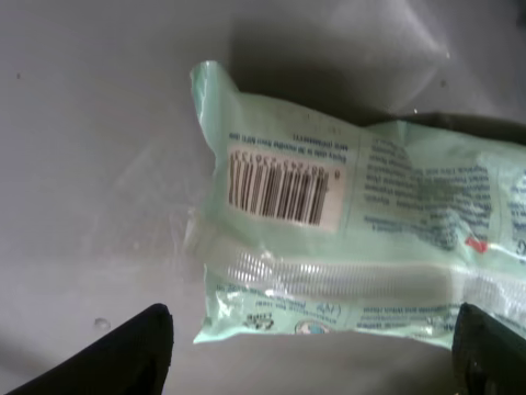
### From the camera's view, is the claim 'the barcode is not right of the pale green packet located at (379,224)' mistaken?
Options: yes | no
no

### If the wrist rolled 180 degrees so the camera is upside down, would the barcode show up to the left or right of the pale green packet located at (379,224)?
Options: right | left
right

